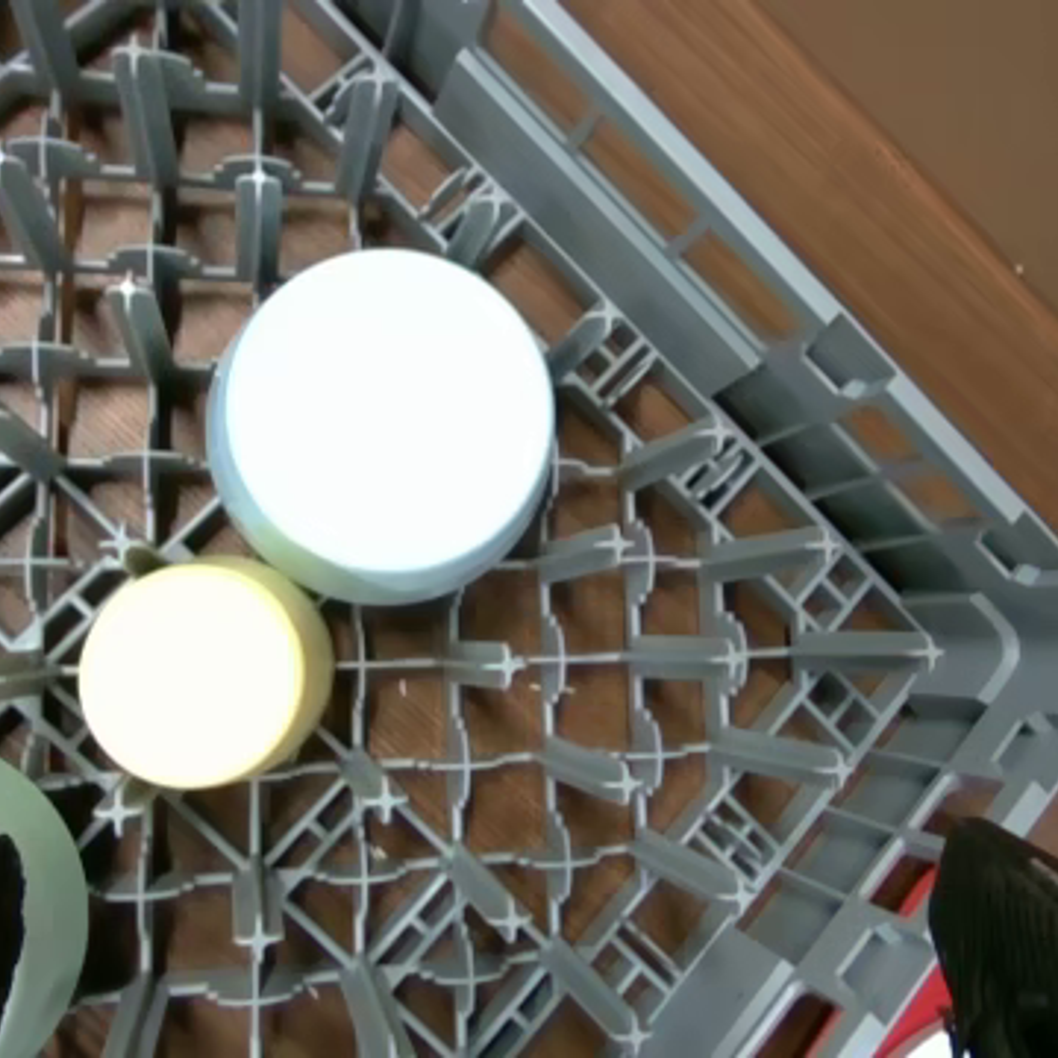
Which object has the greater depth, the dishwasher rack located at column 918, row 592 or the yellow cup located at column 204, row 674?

dishwasher rack

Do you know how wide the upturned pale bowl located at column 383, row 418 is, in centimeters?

10.7

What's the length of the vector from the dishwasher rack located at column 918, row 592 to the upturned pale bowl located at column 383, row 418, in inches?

9.8

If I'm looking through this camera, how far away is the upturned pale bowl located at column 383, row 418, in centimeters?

28.5

